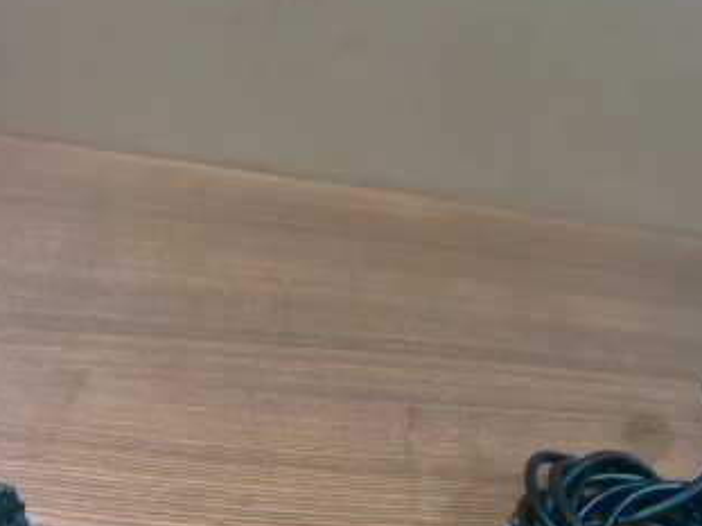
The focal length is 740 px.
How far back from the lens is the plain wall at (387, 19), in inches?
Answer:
22.5 in
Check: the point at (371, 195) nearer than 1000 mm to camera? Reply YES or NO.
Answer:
YES
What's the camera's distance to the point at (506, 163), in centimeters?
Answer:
63.3 cm
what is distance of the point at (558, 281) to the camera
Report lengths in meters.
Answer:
0.547 m
